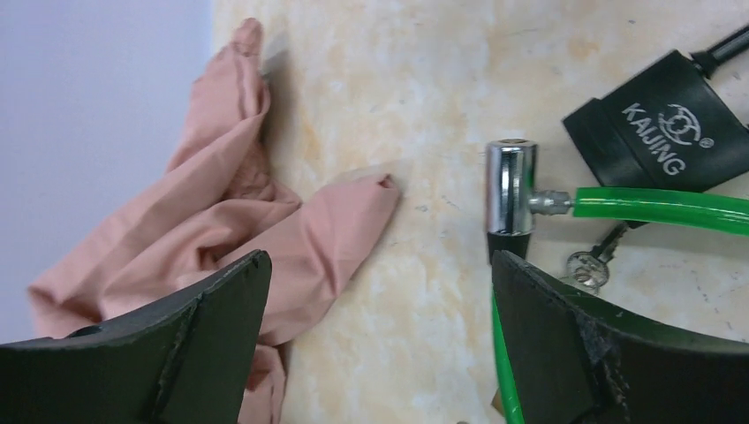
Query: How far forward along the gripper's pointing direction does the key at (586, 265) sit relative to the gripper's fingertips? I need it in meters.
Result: 0.019
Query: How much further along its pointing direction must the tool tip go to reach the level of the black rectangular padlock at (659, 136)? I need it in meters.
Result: 0.034
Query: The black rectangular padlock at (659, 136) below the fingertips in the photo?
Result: no
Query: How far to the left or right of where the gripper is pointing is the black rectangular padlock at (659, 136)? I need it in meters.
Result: right 0.106
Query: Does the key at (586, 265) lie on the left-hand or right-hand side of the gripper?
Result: right
